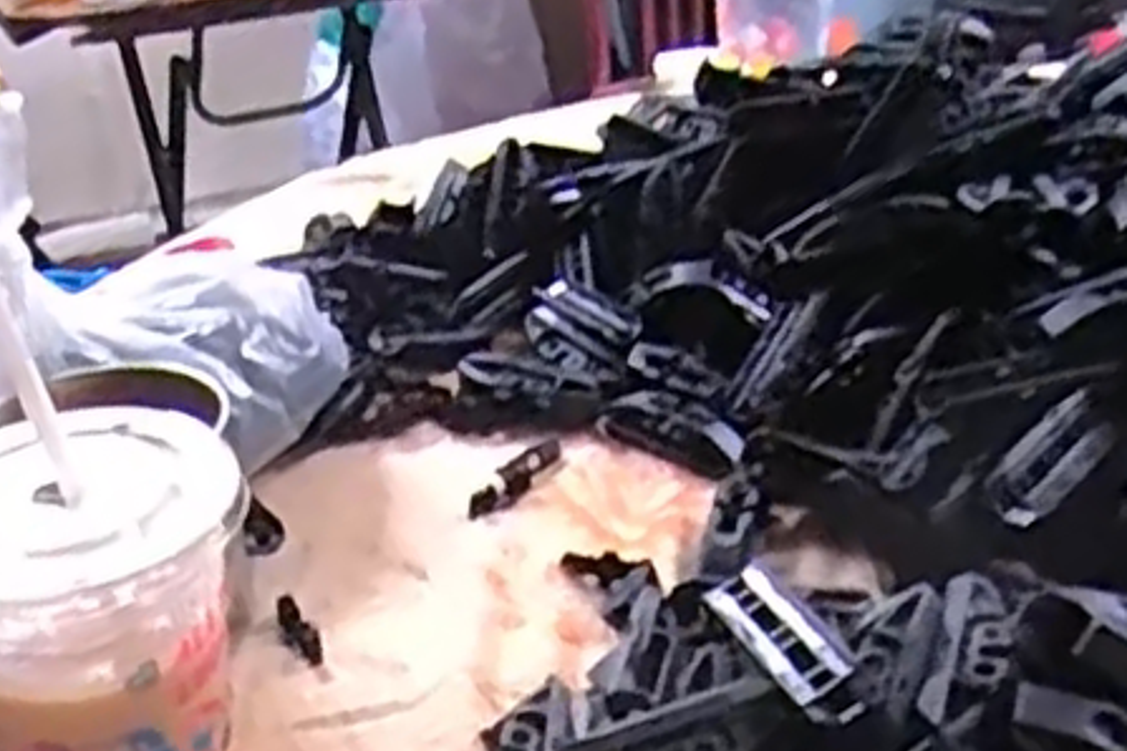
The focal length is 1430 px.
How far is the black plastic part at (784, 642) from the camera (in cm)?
41.6
